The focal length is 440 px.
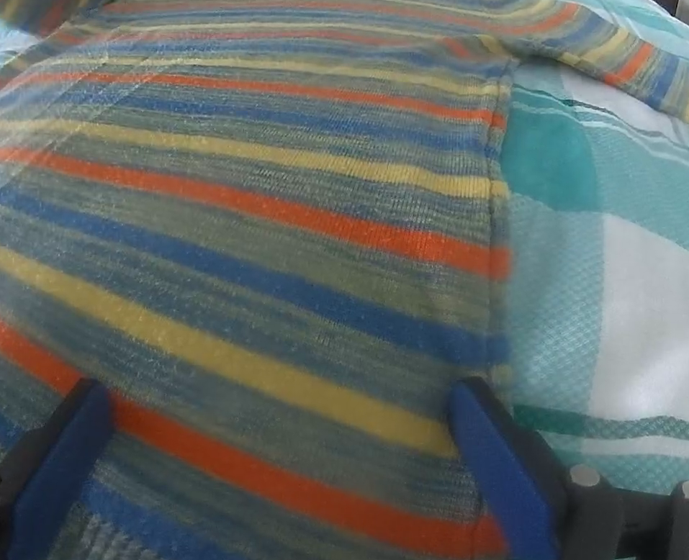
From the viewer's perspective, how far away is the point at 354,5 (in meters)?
0.286

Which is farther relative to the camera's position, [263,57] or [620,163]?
[263,57]

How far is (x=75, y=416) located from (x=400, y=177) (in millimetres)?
120

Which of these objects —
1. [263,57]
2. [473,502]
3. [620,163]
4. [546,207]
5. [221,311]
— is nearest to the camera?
[473,502]

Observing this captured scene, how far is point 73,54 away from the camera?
9.81 inches

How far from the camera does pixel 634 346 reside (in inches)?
4.10

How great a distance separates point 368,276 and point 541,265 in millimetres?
51

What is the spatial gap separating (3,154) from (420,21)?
0.267 metres

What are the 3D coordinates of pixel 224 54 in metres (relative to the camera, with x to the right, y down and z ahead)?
(-0.066, -0.130, 0.227)

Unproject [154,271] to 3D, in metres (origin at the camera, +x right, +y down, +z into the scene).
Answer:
(-0.054, -0.002, 0.120)

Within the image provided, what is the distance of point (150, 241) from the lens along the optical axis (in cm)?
12.7

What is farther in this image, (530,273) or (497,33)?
(497,33)

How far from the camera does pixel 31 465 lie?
0.060 meters

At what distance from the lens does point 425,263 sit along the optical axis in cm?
12.4

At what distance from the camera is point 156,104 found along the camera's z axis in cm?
18.5

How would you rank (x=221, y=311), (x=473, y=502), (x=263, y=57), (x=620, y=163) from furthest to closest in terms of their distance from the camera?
(x=263, y=57)
(x=620, y=163)
(x=221, y=311)
(x=473, y=502)

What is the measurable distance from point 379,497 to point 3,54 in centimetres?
45.5

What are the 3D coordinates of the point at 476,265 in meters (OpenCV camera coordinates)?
(0.037, -0.004, 0.122)

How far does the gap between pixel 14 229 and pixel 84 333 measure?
6.4 centimetres

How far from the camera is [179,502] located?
8.2 centimetres

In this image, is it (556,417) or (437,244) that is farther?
(437,244)

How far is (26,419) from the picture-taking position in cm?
8.9
